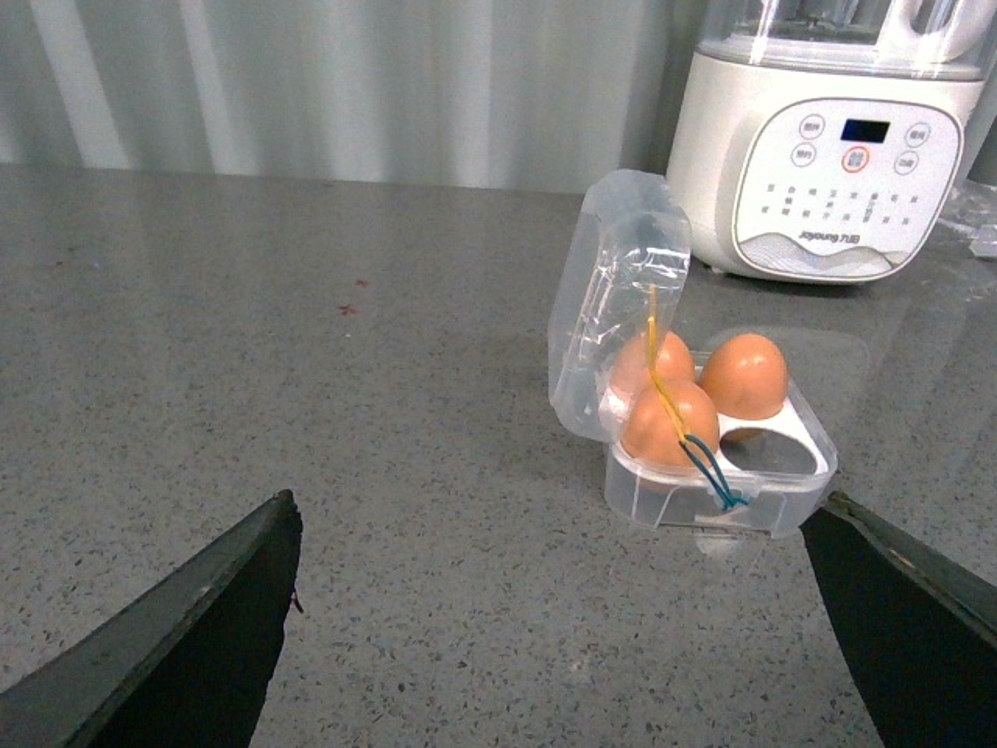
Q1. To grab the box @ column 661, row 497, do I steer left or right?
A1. right

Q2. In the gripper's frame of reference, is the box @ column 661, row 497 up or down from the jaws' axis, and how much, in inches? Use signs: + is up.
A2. -4.1

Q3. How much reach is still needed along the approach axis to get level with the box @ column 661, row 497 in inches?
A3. 4.9

